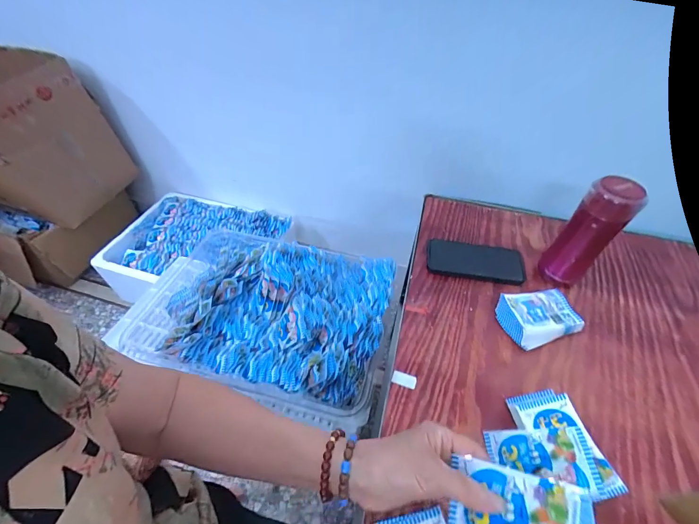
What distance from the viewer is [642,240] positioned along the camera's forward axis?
640 mm

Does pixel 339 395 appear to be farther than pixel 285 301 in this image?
No

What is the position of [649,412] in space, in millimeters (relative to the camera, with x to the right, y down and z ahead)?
(395, 198, 425)

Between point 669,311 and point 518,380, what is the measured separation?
1.066 feet

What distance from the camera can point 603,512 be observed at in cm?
34.5

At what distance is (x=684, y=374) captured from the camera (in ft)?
1.51

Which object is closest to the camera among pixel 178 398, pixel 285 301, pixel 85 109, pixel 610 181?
pixel 178 398

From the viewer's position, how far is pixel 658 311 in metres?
0.54

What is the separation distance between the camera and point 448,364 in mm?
463

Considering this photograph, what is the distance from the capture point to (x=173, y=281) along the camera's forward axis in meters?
0.82

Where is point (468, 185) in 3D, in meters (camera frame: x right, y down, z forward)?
(0.392, -0.253, 1.062)

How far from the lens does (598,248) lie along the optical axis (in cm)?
49.9

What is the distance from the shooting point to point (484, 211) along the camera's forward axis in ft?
2.32

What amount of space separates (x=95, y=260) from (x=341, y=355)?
1.03 metres

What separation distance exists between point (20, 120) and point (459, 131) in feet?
4.11

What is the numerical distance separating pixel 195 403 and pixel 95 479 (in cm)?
12.1

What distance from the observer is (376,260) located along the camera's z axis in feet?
2.26

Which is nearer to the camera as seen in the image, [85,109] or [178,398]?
[178,398]

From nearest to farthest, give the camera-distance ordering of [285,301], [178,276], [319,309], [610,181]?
[610,181] < [319,309] < [285,301] < [178,276]

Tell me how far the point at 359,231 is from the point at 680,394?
1.03 metres

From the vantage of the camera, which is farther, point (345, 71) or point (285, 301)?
point (285, 301)

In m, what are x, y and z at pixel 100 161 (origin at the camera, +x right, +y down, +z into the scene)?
(-0.847, -0.343, 1.099)

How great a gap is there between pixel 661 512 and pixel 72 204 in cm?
152.9
